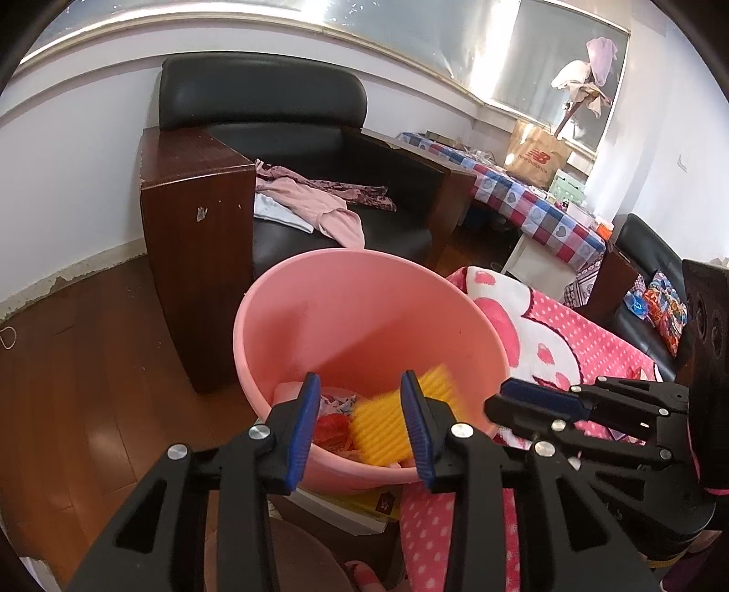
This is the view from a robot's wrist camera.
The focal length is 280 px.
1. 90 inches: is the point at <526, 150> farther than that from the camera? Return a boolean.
False
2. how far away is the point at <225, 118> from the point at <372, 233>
Approx. 23.5 inches
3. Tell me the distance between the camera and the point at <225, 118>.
Approx. 25.2 inches
